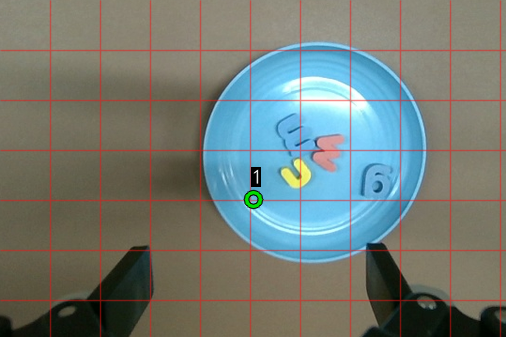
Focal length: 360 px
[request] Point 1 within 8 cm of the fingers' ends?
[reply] No.
